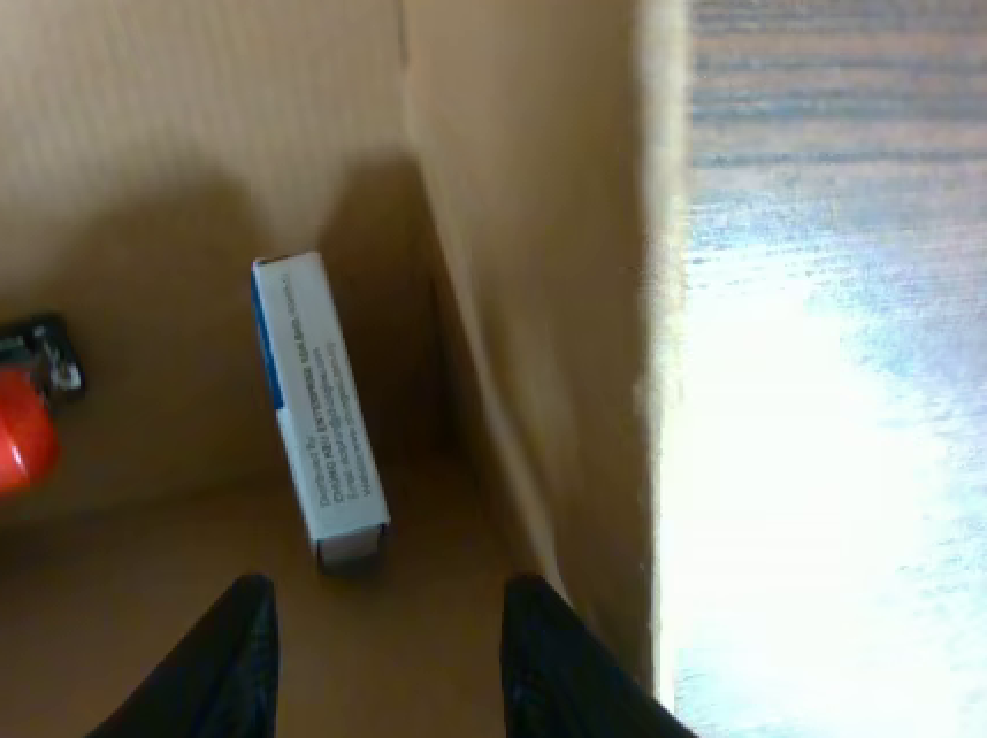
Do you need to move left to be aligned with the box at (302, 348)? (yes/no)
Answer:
Yes
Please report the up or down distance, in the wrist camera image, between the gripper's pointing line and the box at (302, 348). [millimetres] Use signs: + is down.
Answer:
-14
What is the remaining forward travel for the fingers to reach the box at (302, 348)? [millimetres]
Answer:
48
